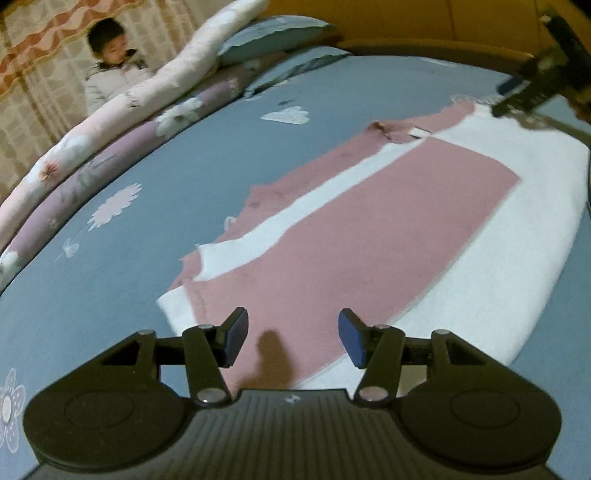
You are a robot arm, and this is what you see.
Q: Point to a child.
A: (111, 63)
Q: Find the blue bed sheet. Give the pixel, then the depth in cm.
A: (111, 295), 29.6 cm
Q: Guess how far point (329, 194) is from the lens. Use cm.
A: 29.3
